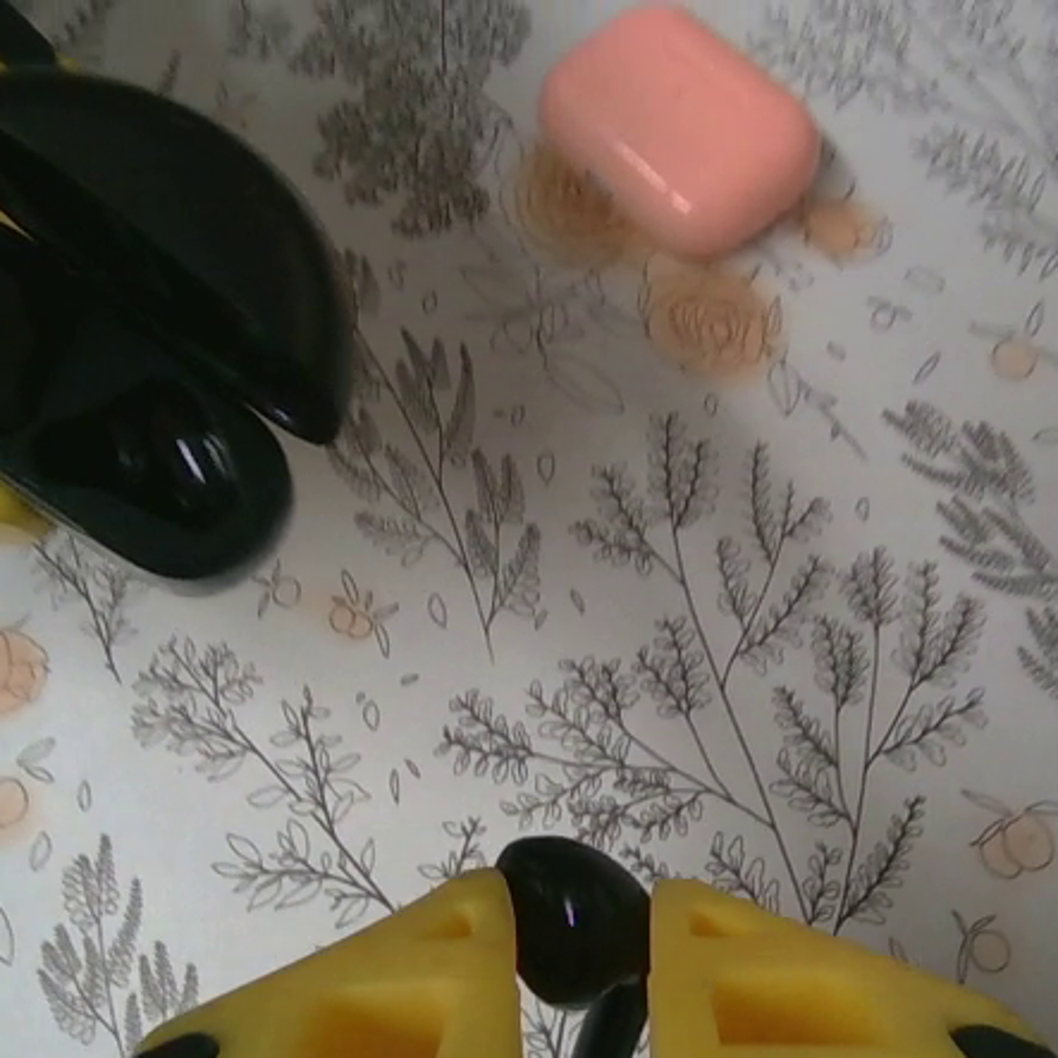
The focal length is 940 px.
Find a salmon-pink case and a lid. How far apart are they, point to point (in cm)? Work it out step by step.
Salmon-pink case: pixel (698, 144), depth ≈ 19.2 cm
Lid: pixel (125, 180), depth ≈ 8.3 cm
Offset in the image plane ≈ 8.5 cm
Depth offset = 19.2 - 8.3 = 10.9 cm
Total distance = sqrt(offset in the image plane^2 + depth offset^2) = sqrt(8.5^2 + 10.9^2) = 13.8 cm
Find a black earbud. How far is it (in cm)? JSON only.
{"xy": [581, 908], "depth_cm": 8.3}
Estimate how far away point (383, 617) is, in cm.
18.3
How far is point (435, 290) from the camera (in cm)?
20.6
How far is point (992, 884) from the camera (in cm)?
16.4
